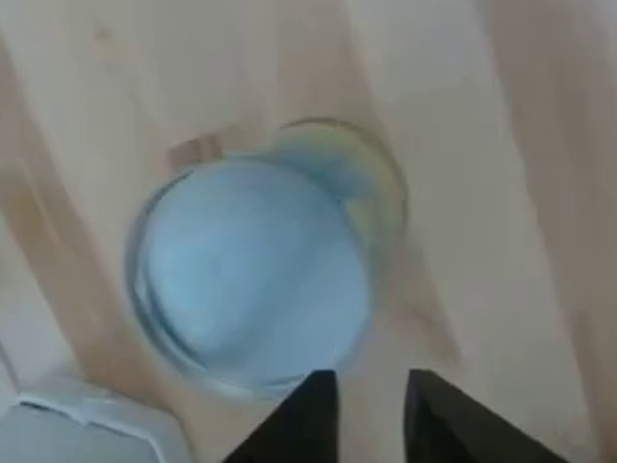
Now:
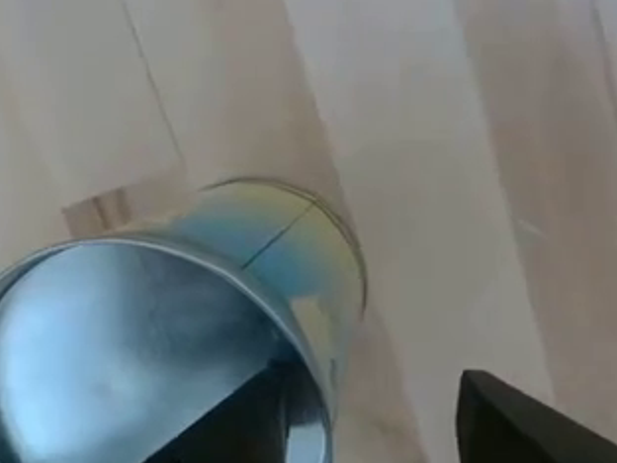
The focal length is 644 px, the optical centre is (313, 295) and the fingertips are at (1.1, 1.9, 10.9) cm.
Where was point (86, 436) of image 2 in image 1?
[213, 301]
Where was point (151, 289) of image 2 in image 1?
[256, 198]
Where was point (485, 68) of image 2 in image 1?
[495, 25]
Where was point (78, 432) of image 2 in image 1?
[207, 299]
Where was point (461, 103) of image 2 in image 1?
[476, 54]
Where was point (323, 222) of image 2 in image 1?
[370, 148]
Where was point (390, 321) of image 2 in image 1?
[425, 231]
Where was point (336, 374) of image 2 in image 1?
[378, 257]
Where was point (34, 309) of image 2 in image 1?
[176, 214]
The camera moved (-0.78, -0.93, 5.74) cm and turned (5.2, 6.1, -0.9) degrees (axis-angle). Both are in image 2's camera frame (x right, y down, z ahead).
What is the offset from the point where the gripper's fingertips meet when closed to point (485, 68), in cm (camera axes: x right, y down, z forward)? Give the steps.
Match in image 1: (495, 25)
Lens distortion: small
With the camera's turn undone = (495, 25) rotated by (-5.2, -6.1, 0.9) degrees = (422, 99)
Parallax in x = 422 - 485 = -63 px
Pixels from centre = 422 - 313 = 109 px
Depth = (focal length * move right - pixels from centre * move ahead) / parallax = (644 * (-0.78) - 109 * 5.74) / (-63) = (-502.32 - 625.66) / (-63) = -1127.98 / (-63) = 17.9 cm
Right of the camera = (x - centre x) * depth / focal length = (485 - 313) * 17.9 / 644 = 4.8 cm
Down from the camera = (y - centre y) * depth / focal length = (68 - 295) * 17.9 / 644 = -6.3 cm
From the fingertips = (right, down, depth) - fingertips = (4.8, -6.3, 17.9) - (1.1, 1.9, 10.9) = (3.7, -8.2, 7.0) cm
Between the fingers? no
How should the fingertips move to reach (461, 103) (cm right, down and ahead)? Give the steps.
Match in image 1: (476, 54)
Lens distortion: small
With the camera's turn undone = (476, 54) rotated by (-5.2, -6.1, 0.9) degrees = (404, 125)
Parallax in x = 404 - 461 = -57 px
Pixels from centre = 404 - 313 = 91 px
Depth = (focal length * move right - pixels from centre * move ahead) / parallax = (644 * (-0.78) - 91 * 5.74) / (-57) = (-502.32 - 522.34) / (-57) = -1024.66 / (-57) = 18.0 cm
Right of the camera = (x - centre x) * depth / focal length = (461 - 313) * 18.0 / 644 = 4.1 cm
Down from the camera = (y - centre y) * depth / focal length = (103 - 295) * 18.0 / 644 = -5.4 cm
From the fingertips = (right, down, depth) - fingertips = (4.1, -5.4, 18.0) - (1.1, 1.9, 10.9) = (3.0, -7.3, 7.1) cm
Between the fingers? no
